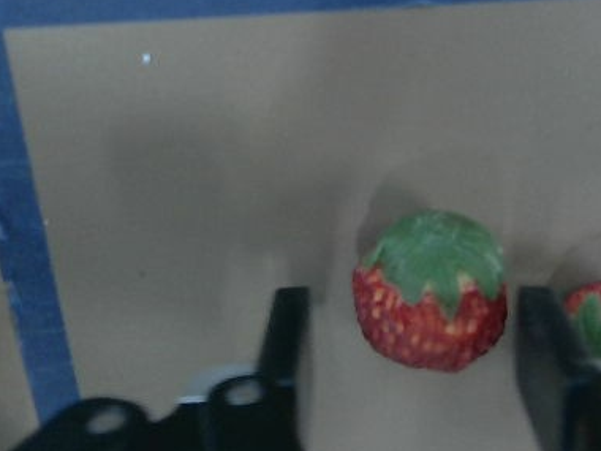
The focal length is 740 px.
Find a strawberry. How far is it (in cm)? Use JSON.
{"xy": [430, 290], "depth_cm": 13.8}
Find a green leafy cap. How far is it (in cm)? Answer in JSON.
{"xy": [437, 250], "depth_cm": 14.0}
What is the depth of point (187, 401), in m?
0.11
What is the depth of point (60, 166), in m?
0.14
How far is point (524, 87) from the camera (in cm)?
15.3
